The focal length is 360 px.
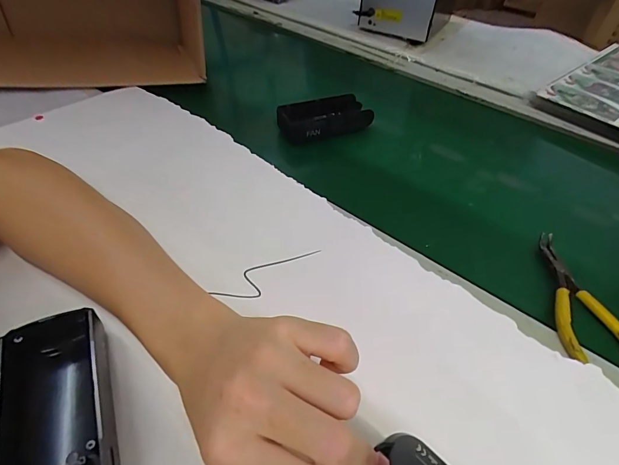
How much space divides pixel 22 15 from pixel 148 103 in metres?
0.386

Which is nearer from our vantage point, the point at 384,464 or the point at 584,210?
the point at 384,464

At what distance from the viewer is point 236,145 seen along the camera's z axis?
352mm

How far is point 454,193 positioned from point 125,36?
1.702 feet

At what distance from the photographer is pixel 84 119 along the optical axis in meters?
0.409

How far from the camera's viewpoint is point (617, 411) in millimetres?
196

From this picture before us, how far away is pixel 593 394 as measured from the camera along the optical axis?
0.201 metres

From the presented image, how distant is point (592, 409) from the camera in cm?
19.8

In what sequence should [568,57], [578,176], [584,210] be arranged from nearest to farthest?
[584,210] < [578,176] < [568,57]

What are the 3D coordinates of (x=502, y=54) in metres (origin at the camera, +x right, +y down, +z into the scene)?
(0.283, -0.260, 0.516)

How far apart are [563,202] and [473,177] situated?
0.286ft

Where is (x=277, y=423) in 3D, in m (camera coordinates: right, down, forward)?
(-0.012, 0.072, 0.138)

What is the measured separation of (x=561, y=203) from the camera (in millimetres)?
341

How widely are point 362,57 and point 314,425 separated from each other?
58.6 centimetres

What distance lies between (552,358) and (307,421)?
0.167m

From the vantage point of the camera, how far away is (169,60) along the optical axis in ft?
1.764

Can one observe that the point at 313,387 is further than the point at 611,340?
No

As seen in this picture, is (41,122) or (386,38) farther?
(386,38)

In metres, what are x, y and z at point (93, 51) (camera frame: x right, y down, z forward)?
(-0.343, -0.288, 0.595)

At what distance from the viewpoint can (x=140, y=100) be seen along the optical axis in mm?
432

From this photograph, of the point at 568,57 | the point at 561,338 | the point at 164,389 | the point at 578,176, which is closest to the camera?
the point at 164,389

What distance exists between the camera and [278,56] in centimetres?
78.4

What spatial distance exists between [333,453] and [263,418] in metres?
0.029
